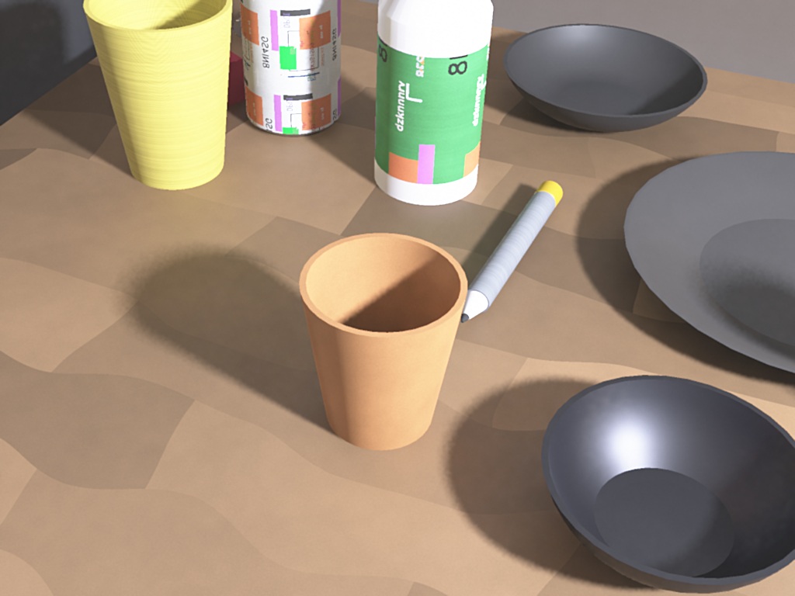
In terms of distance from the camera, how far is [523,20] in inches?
105.67

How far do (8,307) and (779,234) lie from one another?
45.4cm

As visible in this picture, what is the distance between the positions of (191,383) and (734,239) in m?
0.336

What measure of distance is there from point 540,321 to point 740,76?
35.6cm

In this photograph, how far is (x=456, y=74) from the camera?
609mm

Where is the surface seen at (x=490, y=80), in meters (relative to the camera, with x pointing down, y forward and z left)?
(-0.165, 0.797, -0.070)

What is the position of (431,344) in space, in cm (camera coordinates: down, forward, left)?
(2.0, 45.3, -1.5)

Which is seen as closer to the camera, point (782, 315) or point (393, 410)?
point (393, 410)

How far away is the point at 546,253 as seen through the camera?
2.057 ft

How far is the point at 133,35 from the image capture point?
1.928 ft

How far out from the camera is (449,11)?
58.8 cm

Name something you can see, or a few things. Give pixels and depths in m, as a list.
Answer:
- bowl [674, 483]: 0.484 m

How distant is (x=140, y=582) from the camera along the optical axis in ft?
1.435

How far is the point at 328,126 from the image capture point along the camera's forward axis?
725 mm

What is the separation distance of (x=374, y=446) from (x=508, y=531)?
0.076 meters

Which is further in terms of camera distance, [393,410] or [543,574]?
[393,410]

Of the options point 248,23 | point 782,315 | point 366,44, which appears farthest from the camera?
point 366,44

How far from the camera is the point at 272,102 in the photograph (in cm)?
70.2
